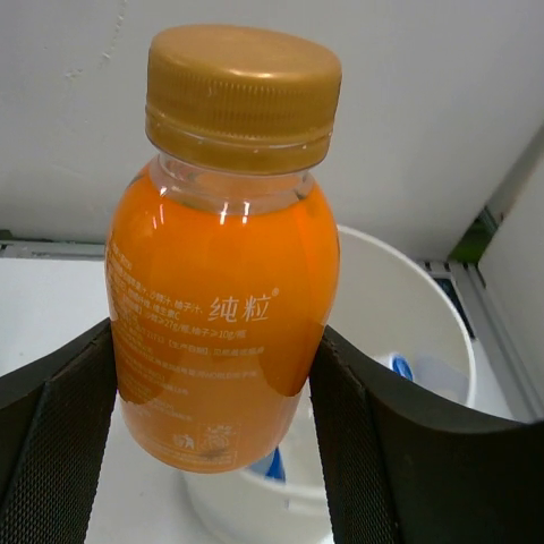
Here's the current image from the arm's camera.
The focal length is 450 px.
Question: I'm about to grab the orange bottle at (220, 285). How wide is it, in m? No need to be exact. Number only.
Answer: 0.06

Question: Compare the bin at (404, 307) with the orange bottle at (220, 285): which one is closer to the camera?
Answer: orange bottle

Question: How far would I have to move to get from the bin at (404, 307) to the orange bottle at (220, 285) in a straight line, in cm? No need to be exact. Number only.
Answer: 25

